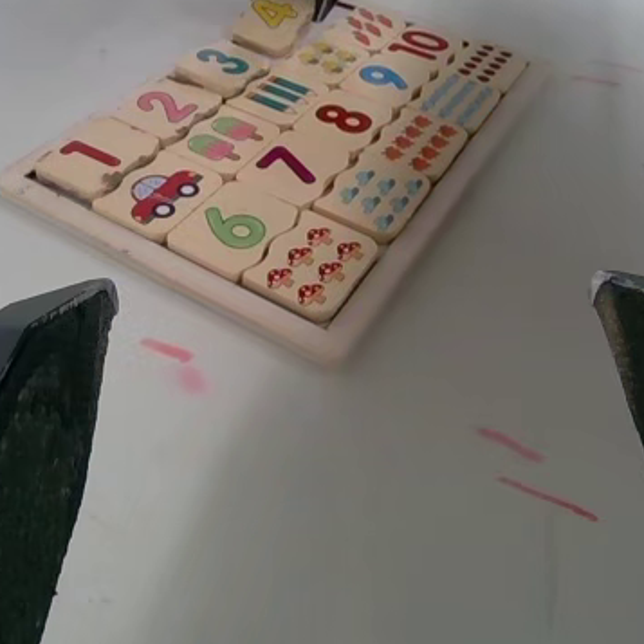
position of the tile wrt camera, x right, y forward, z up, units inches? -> 0.3, 8.1, -0.4
